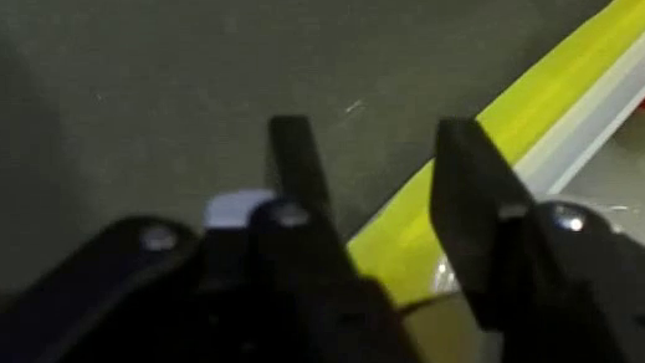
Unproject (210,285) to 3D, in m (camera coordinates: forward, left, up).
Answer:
(0.119, 0.015, -0.013)

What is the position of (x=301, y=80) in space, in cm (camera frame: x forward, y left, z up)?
(26.2, 0.6, 2.9)

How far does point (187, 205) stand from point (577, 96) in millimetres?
105

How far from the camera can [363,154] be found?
0.905 feet

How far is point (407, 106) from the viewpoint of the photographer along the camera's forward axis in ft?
0.951

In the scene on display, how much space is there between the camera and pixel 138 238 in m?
0.117

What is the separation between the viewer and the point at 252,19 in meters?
0.252

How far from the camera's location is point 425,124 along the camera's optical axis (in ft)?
0.967

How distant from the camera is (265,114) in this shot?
252mm

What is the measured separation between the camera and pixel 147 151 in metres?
0.227

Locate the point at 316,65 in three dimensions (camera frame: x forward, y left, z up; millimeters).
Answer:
(266, 2, 34)

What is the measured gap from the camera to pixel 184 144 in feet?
0.768

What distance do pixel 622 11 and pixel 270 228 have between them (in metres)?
0.243

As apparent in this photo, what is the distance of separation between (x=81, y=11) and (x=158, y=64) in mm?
25

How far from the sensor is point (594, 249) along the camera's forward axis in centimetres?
11.7

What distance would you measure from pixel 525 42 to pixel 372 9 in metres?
0.074

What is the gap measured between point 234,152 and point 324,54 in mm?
46
